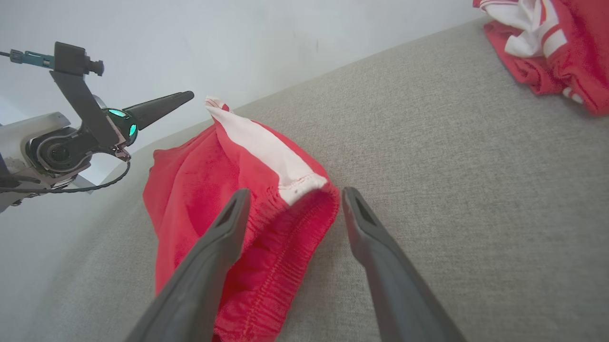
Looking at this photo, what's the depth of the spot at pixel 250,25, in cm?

46.7 cm

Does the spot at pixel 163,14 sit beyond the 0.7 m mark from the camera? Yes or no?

No

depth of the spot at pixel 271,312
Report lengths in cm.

12.6 cm

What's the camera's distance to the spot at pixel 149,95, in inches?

25.2 in

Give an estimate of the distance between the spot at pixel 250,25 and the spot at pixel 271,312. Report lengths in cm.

53.4 cm

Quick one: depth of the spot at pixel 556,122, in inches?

5.2 in

